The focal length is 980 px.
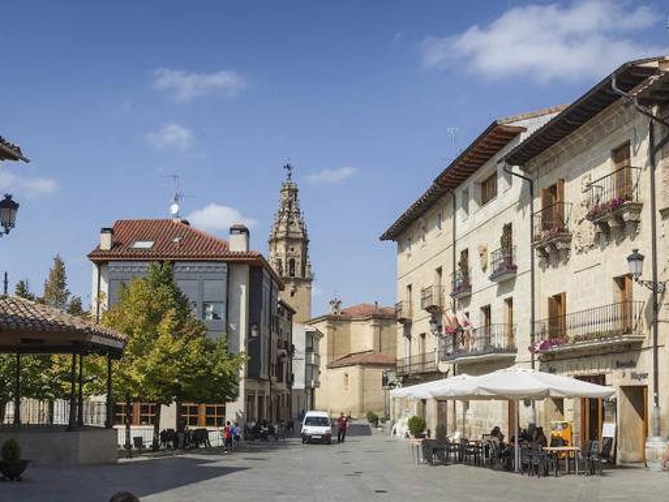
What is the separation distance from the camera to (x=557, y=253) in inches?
1201

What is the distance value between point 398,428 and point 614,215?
3038cm

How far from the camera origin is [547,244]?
100ft

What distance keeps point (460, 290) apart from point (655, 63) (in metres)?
17.3

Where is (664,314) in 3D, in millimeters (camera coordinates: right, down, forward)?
(7922, 1534, 23636)

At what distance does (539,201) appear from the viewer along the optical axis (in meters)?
32.3

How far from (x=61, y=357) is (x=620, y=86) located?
2140cm

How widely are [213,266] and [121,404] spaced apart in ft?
29.5

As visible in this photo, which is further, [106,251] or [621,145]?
[106,251]

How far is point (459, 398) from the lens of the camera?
86.9ft

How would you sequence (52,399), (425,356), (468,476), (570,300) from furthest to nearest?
(425,356)
(52,399)
(570,300)
(468,476)

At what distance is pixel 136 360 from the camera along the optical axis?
116 feet

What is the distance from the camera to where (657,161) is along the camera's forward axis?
2420 centimetres

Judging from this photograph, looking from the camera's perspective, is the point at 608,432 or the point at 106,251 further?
the point at 106,251

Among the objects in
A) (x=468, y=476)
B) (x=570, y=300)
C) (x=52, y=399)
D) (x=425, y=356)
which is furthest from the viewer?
(x=425, y=356)

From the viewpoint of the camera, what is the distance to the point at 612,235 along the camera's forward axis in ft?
87.9

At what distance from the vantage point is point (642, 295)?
24.9 metres

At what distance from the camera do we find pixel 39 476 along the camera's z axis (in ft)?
72.8

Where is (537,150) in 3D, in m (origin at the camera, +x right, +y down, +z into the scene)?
(6.55, -3.23, 31.66)

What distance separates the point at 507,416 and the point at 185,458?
11355mm

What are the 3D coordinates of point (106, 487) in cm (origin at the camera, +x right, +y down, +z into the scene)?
(-463, 479, 1992)

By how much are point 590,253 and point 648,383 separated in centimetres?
502

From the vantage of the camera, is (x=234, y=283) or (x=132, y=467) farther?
(x=234, y=283)
